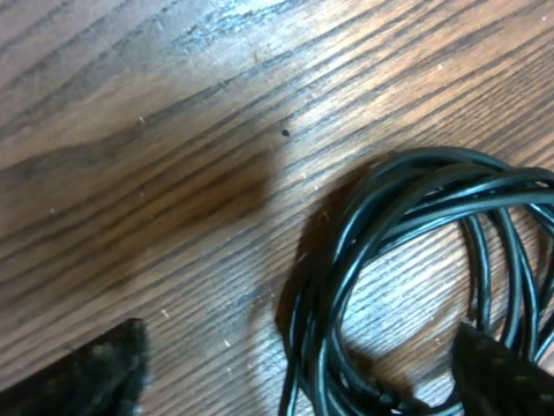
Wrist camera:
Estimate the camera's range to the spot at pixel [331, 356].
~11.5 centimetres
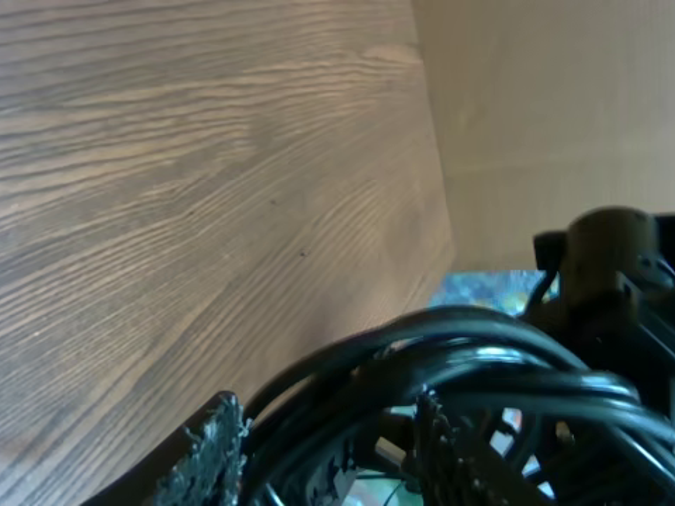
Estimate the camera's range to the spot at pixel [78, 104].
~28.1 centimetres
